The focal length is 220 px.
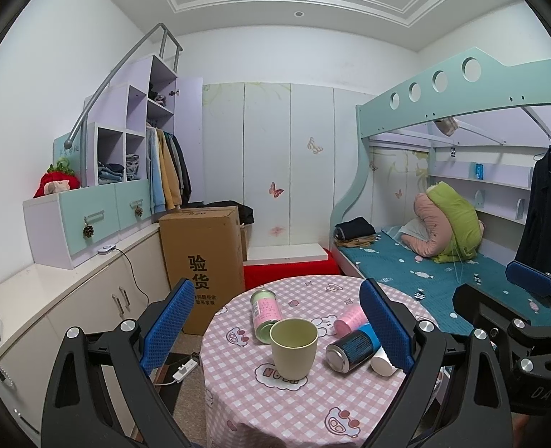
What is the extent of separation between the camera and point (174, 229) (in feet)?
3.762

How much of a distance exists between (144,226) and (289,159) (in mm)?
1260

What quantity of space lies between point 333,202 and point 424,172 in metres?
1.123

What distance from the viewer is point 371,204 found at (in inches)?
76.81

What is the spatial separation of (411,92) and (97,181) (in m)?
1.747

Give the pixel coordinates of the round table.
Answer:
[276, 411]

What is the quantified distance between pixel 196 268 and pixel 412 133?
73.99 inches

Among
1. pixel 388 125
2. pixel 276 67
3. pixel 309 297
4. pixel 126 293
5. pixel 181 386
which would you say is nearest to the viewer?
pixel 309 297

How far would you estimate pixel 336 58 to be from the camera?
1.628 meters

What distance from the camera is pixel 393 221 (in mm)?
2004

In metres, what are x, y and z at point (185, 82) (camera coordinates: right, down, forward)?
(-0.788, -1.224, 1.502)

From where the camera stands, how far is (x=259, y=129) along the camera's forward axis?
1740mm

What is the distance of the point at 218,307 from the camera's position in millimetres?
1279

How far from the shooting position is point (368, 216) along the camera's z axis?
77.81 inches

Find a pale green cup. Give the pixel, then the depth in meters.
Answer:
(293,348), 0.289 meters

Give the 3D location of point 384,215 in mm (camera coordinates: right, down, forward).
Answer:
(1076, -84, 1983)

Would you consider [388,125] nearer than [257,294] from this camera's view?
No

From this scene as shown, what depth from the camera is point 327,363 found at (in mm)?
357

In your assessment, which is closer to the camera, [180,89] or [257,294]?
[257,294]
